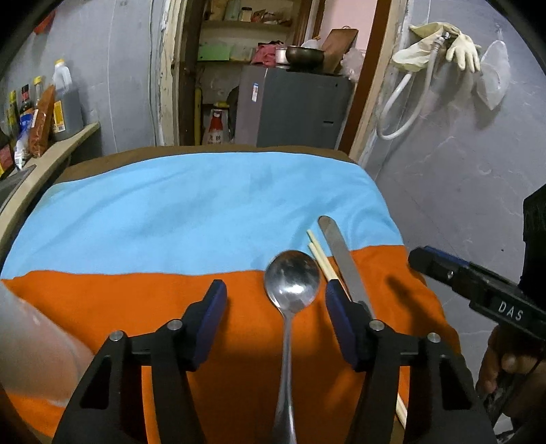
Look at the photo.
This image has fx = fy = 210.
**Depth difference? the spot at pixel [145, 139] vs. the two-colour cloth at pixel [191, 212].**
0.330 m

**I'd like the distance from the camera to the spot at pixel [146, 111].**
0.454 m

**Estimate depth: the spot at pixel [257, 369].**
0.110 m

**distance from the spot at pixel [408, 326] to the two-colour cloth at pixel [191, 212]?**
0.223 m

